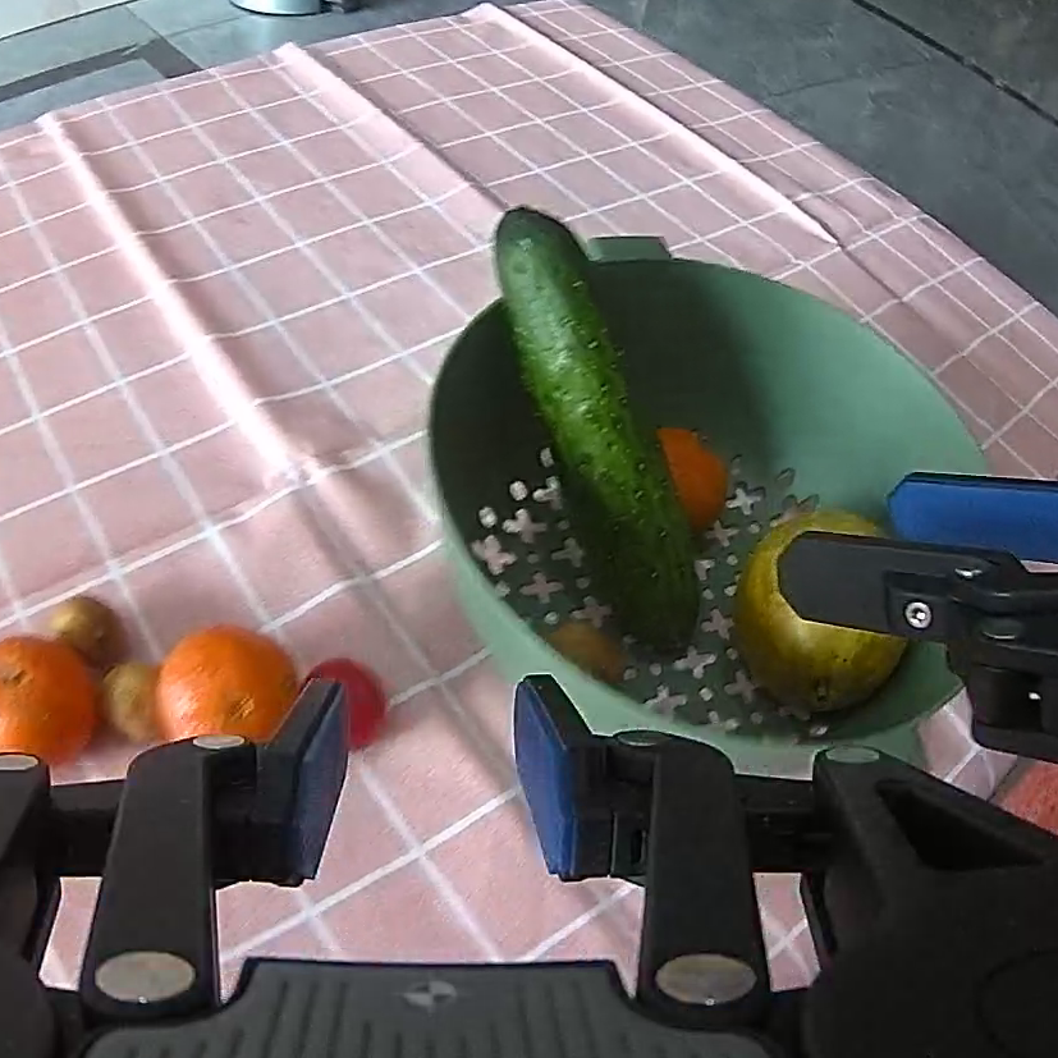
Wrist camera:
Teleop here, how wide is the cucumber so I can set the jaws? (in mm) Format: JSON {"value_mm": 29}
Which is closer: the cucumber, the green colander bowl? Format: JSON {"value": "cucumber"}
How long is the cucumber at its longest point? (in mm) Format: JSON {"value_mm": 158}
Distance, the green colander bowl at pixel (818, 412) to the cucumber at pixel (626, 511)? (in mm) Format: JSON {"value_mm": 110}
